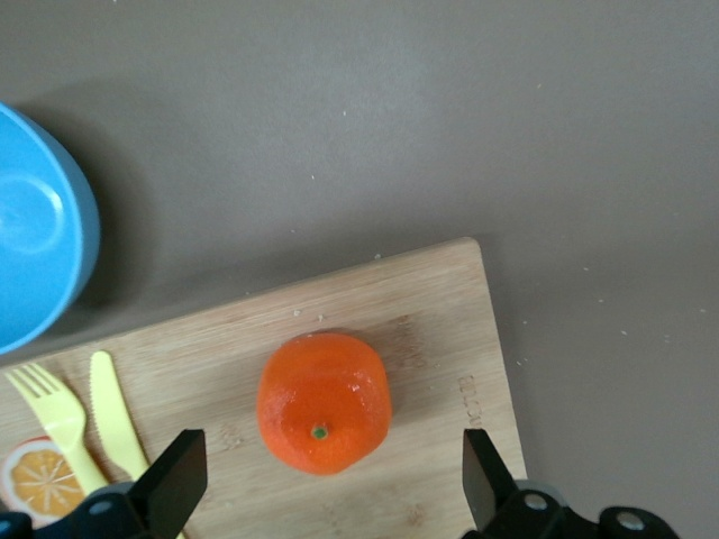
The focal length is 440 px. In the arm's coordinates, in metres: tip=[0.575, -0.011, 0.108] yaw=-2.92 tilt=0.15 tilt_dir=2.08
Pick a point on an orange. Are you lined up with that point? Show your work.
Orange: pixel (322, 393)
Going straight down, the gripper lands at: (337, 375)
Gap right in the image ~ -0.008 m
Gap up in the image ~ -0.006 m
Image right, in the arm's axes = (cos(yaw), sin(yaw)) = (cos(-2.92), sin(-2.92)) = (-0.976, -0.220)
Image up, in the arm's axes = (-sin(yaw), cos(yaw)) = (0.220, -0.976)
Move = gap right * image right + gap up * image up = -0.008 * (-0.976, -0.220) + (-0.006) * (0.220, -0.976) = (0.006, 0.008) m
Target = tip + move = (0.575, -0.011) + (0.006, 0.008) = (0.581, -0.003) m
Distance to move = sqrt(0.006**2 + 0.008**2) = 0.010 m
Lined up (within 0.02 m)? 0.010 < 0.02, so yes
